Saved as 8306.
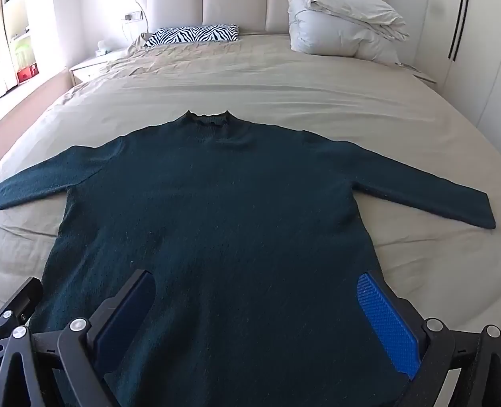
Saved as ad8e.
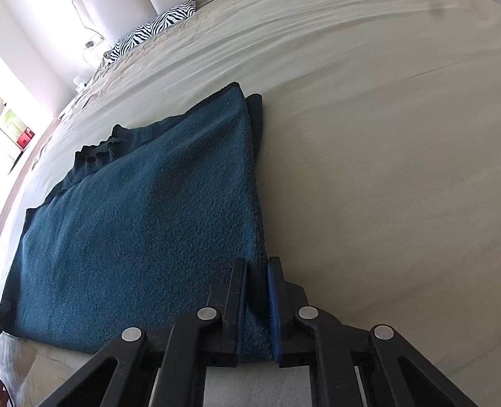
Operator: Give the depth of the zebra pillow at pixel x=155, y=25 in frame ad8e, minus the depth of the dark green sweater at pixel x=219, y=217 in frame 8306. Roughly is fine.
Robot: 0.73 metres.
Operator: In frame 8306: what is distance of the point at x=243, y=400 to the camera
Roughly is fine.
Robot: ~0.21 metres.
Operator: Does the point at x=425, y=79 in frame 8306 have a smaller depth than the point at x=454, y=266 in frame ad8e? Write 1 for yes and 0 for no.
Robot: 0
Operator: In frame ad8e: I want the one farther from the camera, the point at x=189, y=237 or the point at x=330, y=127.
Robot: The point at x=330, y=127.
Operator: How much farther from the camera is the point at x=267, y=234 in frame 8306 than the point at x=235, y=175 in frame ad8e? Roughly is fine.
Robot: 0.20 metres.
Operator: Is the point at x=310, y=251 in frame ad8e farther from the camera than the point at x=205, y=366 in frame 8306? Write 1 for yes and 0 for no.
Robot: 0
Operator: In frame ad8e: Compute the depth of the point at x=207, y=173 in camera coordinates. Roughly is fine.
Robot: ~0.19 metres.
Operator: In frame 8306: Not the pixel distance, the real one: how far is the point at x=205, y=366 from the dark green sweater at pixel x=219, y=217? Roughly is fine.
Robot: ~0.23 metres.
